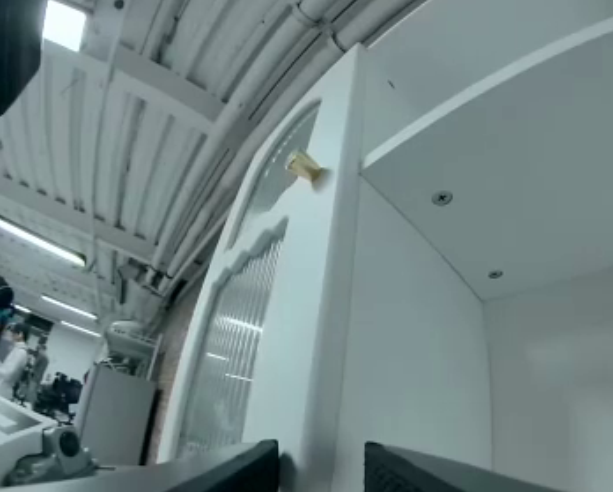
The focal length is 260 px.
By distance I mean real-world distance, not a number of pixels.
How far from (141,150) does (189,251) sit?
829 mm

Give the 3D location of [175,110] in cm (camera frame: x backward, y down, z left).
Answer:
(-133.8, -74.0, 68.6)

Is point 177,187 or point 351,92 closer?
point 351,92

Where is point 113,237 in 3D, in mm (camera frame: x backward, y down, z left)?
(-2558, -178, 2037)

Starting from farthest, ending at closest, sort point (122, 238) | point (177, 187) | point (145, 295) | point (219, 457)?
point (145, 295) > point (122, 238) > point (177, 187) > point (219, 457)

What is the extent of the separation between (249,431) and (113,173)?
253.9 centimetres

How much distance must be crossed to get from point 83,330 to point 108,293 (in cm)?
108.9

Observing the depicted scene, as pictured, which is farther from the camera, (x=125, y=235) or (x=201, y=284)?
(x=125, y=235)

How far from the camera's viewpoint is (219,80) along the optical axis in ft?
4.600

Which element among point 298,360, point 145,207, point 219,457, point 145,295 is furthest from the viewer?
point 145,295

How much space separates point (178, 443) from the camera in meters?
0.207

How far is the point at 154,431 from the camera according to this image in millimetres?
1591

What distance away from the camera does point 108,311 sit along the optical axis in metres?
4.102

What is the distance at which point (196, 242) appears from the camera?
1.944 m

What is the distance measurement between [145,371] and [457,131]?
10.116ft

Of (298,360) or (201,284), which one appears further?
(201,284)

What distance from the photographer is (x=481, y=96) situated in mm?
133

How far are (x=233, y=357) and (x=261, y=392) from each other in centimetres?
9.1

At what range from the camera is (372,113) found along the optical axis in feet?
0.799

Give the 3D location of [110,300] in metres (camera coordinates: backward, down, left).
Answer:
(-3.922, 0.765, 3.340)

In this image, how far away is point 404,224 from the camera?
0.662ft

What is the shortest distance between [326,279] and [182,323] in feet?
7.869

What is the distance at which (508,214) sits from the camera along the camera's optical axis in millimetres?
182
